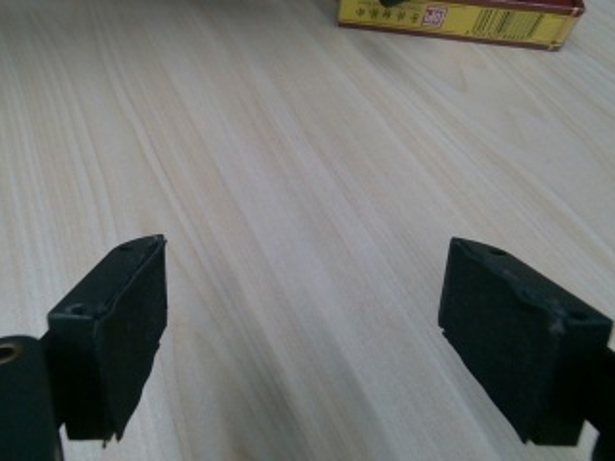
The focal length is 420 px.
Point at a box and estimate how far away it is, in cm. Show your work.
Position in the image: (516, 24)
Opposite edges: (339, 24), (573, 24)
Size in the image = 573 − 339 = 234 px
True size ≈ 11.9 cm
Depth = focal length × true size / size in the image = 420 × 11.9 / 234 = 21.4 cm
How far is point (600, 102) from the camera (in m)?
0.20
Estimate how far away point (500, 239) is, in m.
0.16
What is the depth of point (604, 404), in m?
0.06
